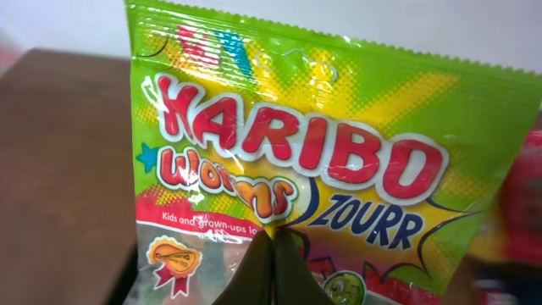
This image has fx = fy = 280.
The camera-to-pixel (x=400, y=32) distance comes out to 38.3 cm.
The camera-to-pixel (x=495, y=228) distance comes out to 29.7 cm.
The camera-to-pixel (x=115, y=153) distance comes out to 47.8 cm.
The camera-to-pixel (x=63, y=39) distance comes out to 66.9 cm.
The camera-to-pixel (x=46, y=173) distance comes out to 48.8 cm.
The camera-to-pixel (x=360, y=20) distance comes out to 38.9 cm.
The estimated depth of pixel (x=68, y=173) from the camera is 47.7 cm.
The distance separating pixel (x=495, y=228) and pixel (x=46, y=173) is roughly 67.7 cm.
